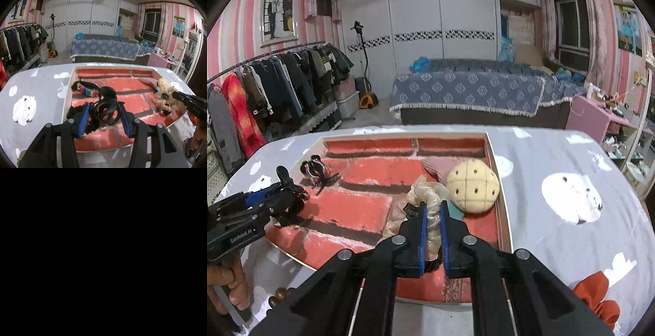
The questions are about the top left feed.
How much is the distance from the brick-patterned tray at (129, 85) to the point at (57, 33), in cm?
340.8 centimetres
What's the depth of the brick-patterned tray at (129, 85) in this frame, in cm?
24.7 centimetres
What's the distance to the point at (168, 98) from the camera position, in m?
0.162 metres
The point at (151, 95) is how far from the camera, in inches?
8.6 inches
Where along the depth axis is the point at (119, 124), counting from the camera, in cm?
14.6 centimetres
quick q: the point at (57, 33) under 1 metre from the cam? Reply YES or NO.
NO
